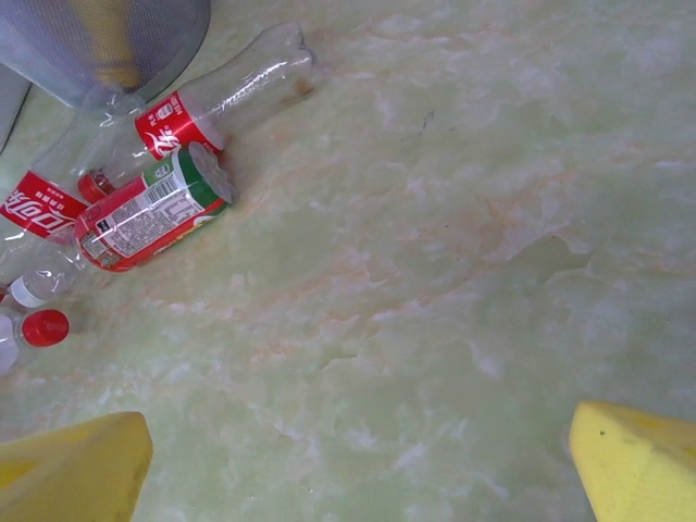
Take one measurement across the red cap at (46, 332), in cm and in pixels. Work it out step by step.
Physical size ≈ 2.9 cm
Opposite edges: (40, 311), (51, 345)
Size in pixels = √((51 − 40)² + (345 − 311)²) = 36 px
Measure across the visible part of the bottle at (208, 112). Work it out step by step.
Physical size ≈ 23.9 cm
Opposite edges: (83, 195), (308, 48)
Size in pixels = √((308 − 83)² + (195 − 48)²) = 269 px
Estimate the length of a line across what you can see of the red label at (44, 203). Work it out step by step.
Physical size ≈ 4.6 cm
Opposite edges: (29, 229), (56, 186)
Size in pixels = √((56 − 29)² + (229 − 186)²) = 51 px
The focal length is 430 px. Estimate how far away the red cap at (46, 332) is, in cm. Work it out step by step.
Depth = focal length × physical size / size in pixels = 430 × 2.9 / 36 = 34.6 cm
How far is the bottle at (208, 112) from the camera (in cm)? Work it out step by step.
Depth = focal length × physical size / size in pixels = 430 × 23.9 / 269 = 38.2 cm
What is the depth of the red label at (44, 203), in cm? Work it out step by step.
Depth = focal length × physical size / size in pixels = 430 × 4.6 / 51 = 38.8 cm
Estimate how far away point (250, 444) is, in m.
0.29
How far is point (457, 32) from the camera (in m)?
0.36
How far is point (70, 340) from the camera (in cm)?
37.8
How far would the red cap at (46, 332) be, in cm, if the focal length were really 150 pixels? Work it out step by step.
Depth = focal length × physical size / size in pixels = 150 × 2.9 / 36 = 12.1 cm
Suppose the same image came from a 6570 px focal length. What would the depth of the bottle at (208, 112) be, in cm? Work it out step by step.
Depth = focal length × physical size / size in pixels = 6570 × 23.9 / 269 = 583.7 cm
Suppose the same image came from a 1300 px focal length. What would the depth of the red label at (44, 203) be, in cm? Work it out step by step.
Depth = focal length × physical size / size in pixels = 1300 × 4.6 / 51 = 117.3 cm
